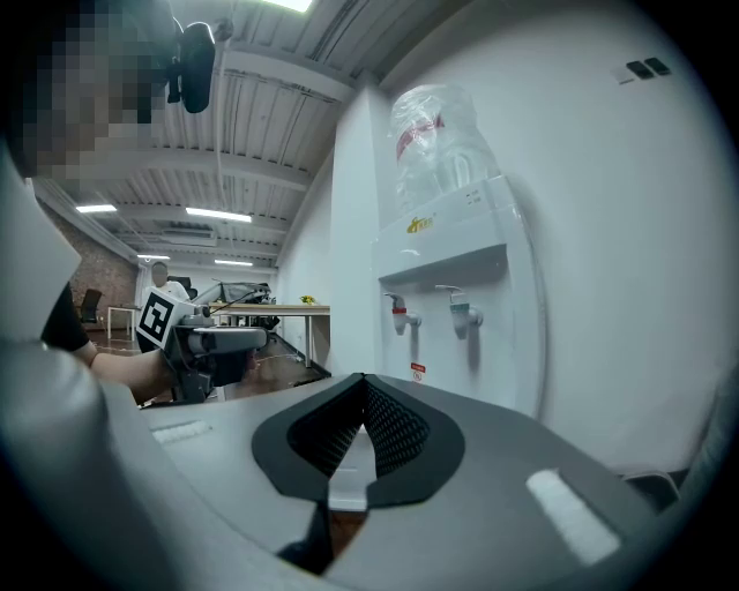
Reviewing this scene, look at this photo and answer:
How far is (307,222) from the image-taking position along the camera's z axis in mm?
2703

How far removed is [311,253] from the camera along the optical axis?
2.361 metres

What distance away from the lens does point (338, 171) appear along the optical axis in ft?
3.816

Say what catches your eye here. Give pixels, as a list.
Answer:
- dispenser (450,290)

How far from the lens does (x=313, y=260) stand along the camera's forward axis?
226.7cm

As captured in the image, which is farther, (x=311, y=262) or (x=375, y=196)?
(x=311, y=262)

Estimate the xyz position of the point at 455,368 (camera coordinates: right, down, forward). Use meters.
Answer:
(0.145, 0.131, 0.255)

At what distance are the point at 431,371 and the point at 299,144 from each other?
122.05 inches

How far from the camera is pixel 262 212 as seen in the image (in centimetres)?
359.7

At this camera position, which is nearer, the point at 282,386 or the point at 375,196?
the point at 375,196

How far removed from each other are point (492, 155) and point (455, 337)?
411mm

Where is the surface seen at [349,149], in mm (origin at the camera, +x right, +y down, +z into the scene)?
(-135, -1018, 1054)

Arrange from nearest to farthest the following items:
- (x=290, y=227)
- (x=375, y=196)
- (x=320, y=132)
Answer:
(x=375, y=196), (x=320, y=132), (x=290, y=227)

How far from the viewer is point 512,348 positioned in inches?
7.20

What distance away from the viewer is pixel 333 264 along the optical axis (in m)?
1.096

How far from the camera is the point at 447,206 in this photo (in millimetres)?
243

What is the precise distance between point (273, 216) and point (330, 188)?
8.895ft

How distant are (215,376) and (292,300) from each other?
3252 millimetres
